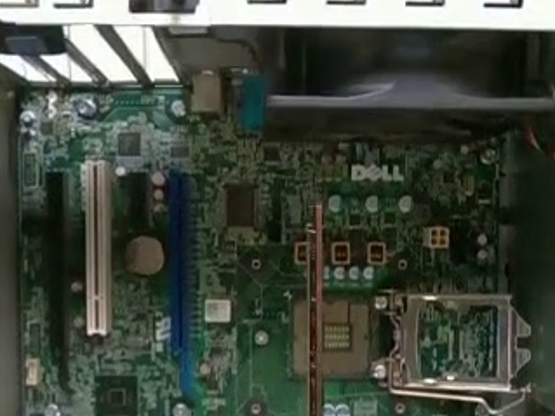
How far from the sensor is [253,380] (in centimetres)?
34.9

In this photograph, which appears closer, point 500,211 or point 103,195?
point 103,195

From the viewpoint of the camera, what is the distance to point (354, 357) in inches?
13.70

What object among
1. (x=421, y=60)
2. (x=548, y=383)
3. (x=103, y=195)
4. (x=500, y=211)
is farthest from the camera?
(x=500, y=211)

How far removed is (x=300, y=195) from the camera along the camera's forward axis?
0.353m

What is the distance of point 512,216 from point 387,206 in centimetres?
6.6

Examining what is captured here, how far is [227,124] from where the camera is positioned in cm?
35.3

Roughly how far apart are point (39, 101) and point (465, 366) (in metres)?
0.256

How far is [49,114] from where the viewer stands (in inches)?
13.77

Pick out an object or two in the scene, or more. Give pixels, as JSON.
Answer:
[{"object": "ram", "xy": [317, 338]}]

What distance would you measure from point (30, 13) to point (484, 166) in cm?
24.0

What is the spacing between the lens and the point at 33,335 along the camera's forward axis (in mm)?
346

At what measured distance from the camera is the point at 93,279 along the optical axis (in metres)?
0.335

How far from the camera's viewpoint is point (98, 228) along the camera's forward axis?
33.7 cm

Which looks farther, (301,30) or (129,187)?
(129,187)

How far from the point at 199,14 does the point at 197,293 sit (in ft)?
0.600

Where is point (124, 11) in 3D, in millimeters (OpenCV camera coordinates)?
(-43, -54, 195)

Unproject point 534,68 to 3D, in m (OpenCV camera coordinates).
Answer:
(0.081, -0.043, 0.221)
